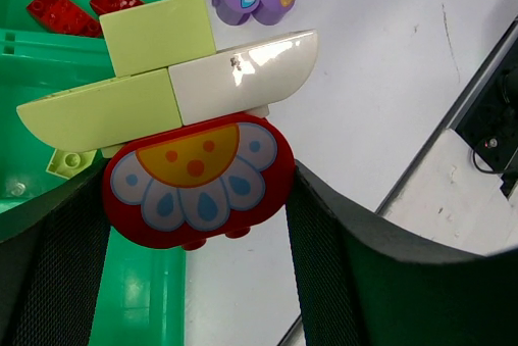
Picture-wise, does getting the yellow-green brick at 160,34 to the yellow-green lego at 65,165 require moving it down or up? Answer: down
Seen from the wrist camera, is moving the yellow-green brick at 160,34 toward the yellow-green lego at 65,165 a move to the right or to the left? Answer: left
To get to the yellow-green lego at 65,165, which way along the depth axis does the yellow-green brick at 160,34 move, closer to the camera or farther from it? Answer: farther
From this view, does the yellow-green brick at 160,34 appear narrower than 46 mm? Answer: Yes.
